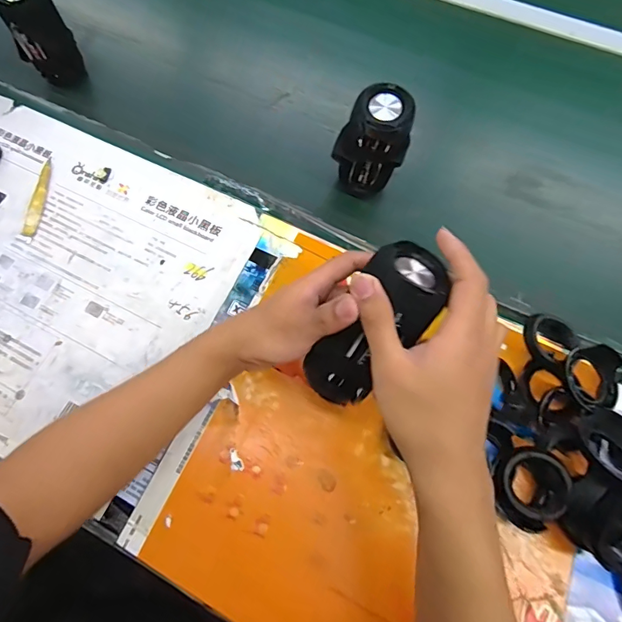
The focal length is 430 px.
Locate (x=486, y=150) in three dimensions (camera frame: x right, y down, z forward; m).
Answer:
(0.373, -0.349, 0.930)

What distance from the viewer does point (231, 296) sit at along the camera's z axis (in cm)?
49.8

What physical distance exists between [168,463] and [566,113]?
0.90 m

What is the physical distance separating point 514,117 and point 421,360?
77.4cm

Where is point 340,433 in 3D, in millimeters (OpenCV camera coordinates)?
(27, 120, 465)

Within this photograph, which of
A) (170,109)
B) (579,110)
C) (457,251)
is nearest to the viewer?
(457,251)

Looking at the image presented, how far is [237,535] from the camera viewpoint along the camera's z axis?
16.80 inches

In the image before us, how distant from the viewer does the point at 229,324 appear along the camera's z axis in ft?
1.26

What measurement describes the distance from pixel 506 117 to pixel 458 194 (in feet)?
0.60

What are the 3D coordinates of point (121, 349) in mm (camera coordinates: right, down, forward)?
(-209, 41, 467)

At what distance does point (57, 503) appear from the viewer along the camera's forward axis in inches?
13.90

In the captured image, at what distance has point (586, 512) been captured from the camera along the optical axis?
1.399 ft

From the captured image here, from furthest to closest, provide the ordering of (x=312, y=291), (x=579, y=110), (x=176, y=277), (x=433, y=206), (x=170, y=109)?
(x=433, y=206)
(x=579, y=110)
(x=170, y=109)
(x=176, y=277)
(x=312, y=291)

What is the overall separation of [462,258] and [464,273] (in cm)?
1.3

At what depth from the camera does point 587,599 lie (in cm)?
44.7

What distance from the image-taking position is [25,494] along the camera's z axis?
339 millimetres

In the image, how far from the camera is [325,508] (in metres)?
0.45

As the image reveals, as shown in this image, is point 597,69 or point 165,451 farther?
point 597,69

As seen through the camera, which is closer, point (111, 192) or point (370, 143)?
point (370, 143)

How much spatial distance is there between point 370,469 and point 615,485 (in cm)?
20.2

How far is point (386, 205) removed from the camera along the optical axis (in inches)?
40.88

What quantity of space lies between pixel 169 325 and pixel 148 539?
20.3 cm

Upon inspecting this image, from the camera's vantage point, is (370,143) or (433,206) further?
(433,206)
